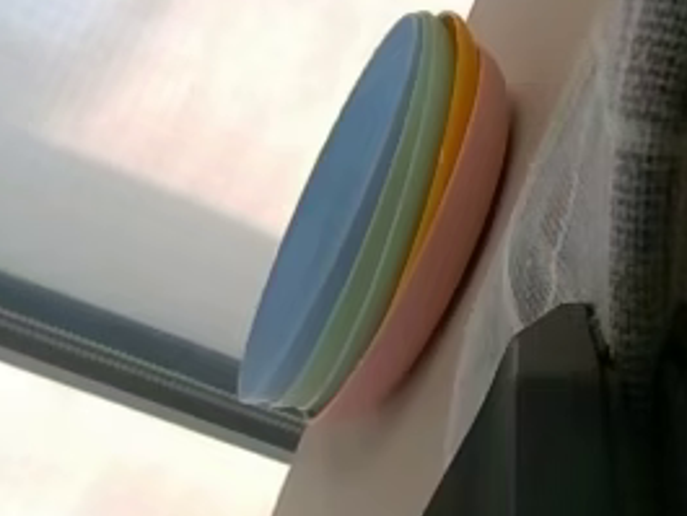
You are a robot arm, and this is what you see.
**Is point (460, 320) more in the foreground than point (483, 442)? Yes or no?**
No

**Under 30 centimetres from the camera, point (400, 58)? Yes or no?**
No

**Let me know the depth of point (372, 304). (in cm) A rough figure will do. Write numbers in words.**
Forty centimetres

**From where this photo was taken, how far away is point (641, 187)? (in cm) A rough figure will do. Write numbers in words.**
Eight centimetres

